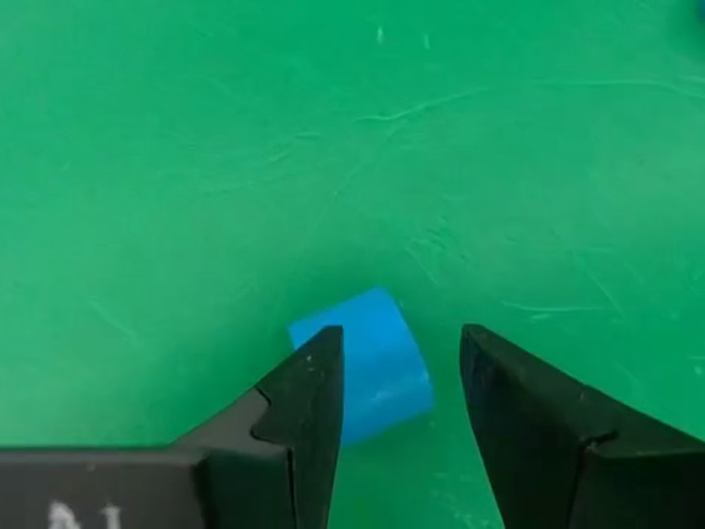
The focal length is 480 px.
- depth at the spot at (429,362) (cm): 14.9
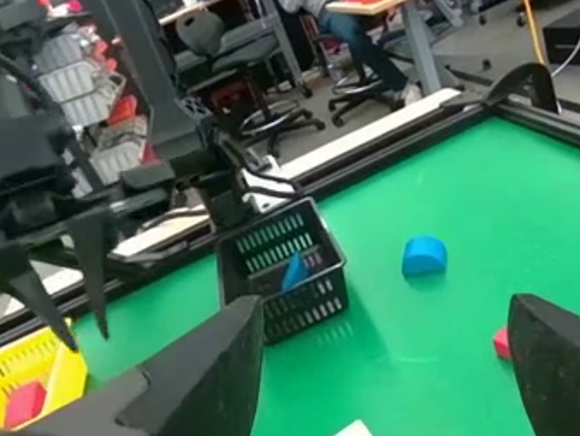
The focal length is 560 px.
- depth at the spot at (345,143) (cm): 78.0
